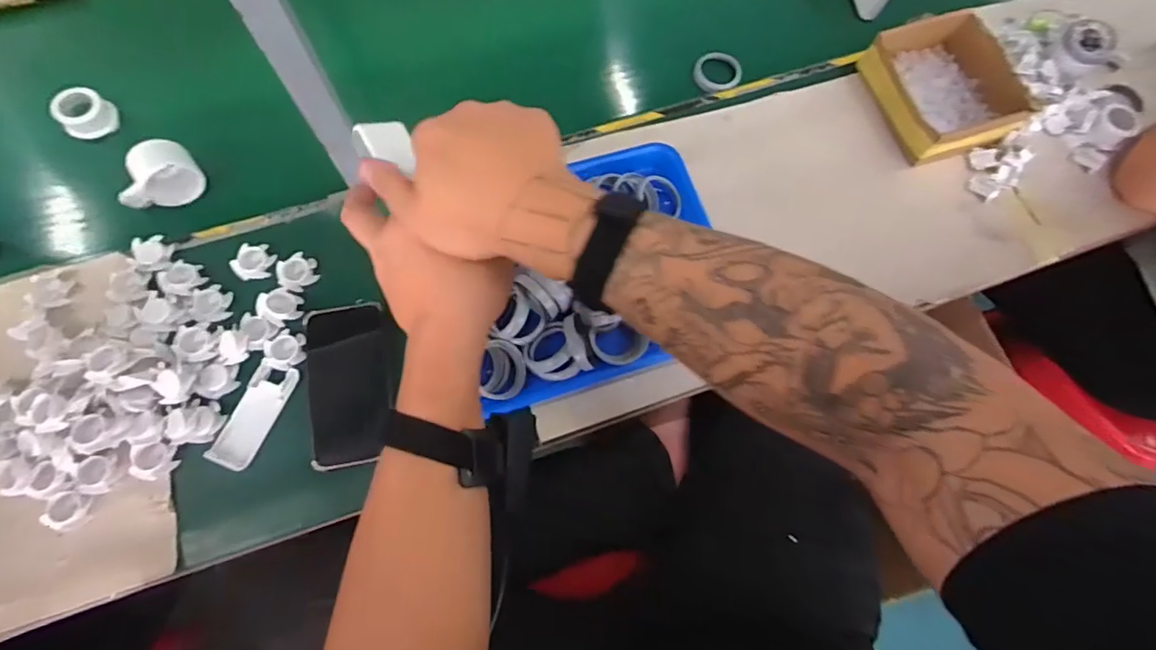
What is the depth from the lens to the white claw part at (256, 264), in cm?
58.3
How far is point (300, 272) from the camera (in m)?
0.55
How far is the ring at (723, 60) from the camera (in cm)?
68.9
